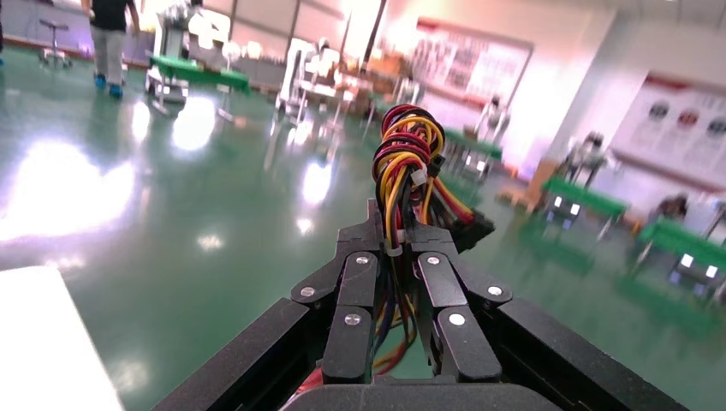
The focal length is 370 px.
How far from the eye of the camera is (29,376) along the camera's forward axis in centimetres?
62.4

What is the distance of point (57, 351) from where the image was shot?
0.68 meters

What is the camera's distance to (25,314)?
0.72 m

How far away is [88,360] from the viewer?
26.82 inches
